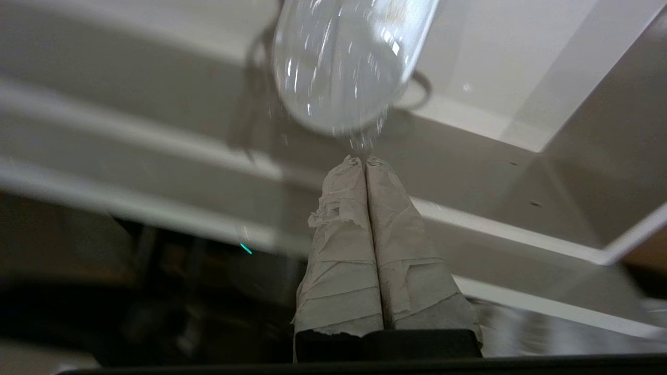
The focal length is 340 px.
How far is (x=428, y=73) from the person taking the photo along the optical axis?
71.5 centimetres

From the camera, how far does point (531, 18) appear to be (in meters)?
0.629
